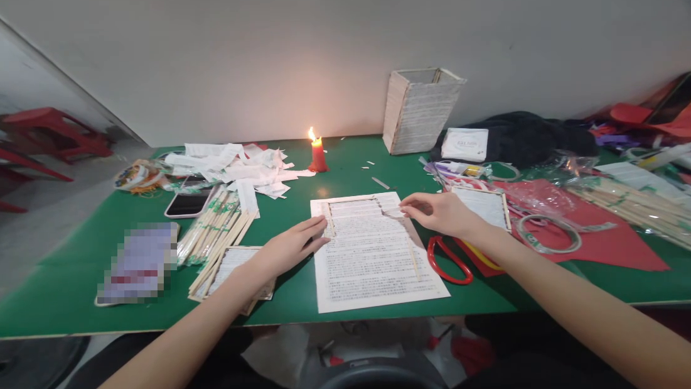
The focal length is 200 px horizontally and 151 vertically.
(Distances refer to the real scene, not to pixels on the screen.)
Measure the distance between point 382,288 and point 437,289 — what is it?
8.0 cm

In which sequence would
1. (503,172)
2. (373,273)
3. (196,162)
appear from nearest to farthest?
(373,273), (196,162), (503,172)

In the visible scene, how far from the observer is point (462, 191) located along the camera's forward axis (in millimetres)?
425

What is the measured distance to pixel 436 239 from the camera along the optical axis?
1.131ft

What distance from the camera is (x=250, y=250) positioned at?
330mm

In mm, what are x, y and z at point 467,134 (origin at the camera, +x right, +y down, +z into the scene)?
(305, -199, 519)

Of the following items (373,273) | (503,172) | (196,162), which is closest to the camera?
(373,273)

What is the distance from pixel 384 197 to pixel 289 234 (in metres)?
0.224

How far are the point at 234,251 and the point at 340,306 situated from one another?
21.0 centimetres

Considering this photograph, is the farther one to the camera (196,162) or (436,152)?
(436,152)

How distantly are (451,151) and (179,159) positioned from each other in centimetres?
63.4

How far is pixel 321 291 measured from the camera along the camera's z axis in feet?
0.912

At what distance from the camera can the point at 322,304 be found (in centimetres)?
26.4

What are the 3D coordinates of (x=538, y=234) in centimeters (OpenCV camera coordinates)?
(35.2, 9.8, 36.4)

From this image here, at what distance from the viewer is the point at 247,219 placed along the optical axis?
38.7 centimetres

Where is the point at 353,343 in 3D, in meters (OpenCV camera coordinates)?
(0.032, 0.803, 0.747)

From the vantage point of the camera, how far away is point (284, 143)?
60.6cm

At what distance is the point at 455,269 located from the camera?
300 millimetres

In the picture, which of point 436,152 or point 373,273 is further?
point 436,152

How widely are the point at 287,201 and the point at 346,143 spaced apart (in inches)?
12.33

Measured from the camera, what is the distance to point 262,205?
41.6 centimetres

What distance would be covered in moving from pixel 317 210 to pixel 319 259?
0.417 feet
